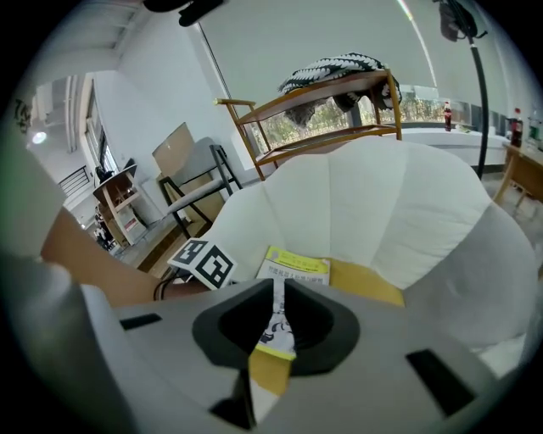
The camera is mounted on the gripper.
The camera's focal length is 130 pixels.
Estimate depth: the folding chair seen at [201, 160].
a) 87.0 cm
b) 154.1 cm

a) 87.0 cm

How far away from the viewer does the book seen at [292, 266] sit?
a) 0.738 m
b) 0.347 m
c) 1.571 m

b) 0.347 m

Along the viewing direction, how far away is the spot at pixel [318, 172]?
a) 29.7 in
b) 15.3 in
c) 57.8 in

b) 15.3 in

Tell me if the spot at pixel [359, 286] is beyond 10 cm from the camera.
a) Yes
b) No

a) Yes

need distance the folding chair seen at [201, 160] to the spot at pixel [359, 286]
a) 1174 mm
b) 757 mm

a) 1174 mm

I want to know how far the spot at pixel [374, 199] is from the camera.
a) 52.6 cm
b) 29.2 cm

b) 29.2 cm

